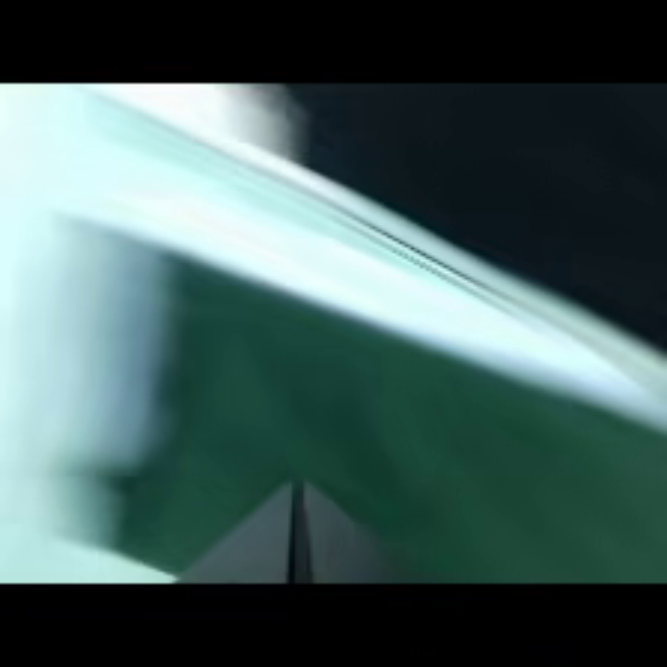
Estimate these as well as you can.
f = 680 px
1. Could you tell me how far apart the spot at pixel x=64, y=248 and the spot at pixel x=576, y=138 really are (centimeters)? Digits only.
30.1
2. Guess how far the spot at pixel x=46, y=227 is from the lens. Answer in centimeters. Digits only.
42.2
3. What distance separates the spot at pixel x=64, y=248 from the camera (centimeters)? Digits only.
42.1
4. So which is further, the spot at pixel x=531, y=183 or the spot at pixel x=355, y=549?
spot at pixel x=531, y=183
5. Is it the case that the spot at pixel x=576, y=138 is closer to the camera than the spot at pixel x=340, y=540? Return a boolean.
False
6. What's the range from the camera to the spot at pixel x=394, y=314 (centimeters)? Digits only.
39.3
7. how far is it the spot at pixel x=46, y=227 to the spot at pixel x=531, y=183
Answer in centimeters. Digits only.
28.7
